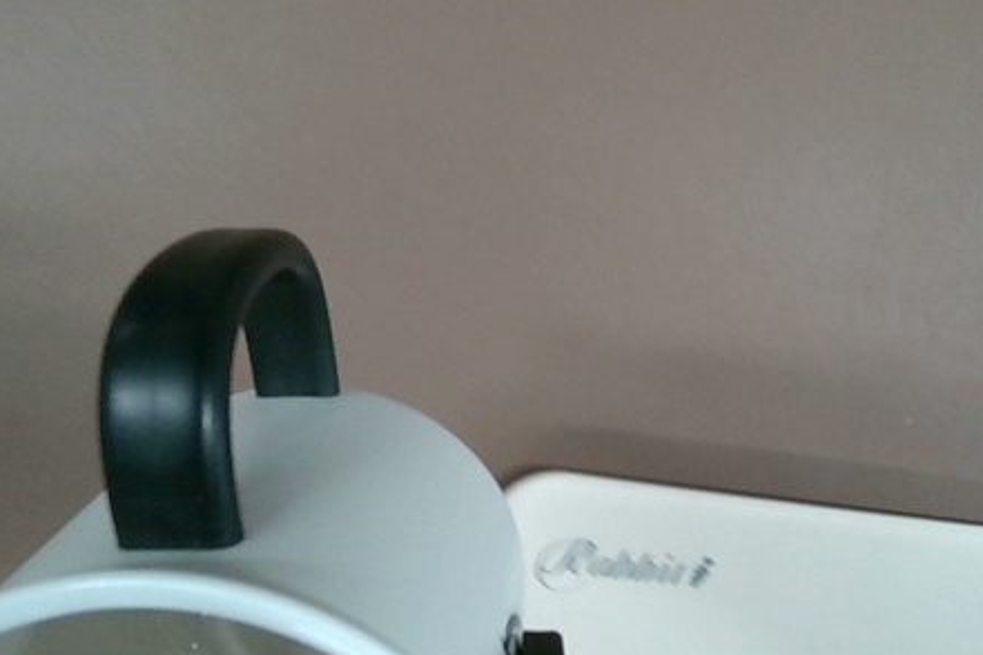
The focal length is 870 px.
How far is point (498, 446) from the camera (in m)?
0.407
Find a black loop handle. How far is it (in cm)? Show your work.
Pixel: (219, 284)
Edges: (218, 230), (218, 546)
Span in the image = 546 - 230 = 316 px
True span ≈ 4.4 cm
Depth = focal length · true span / span in the image = 870 · 4.4 / 316 = 12.1 cm
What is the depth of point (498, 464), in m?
0.409
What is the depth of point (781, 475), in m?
0.429
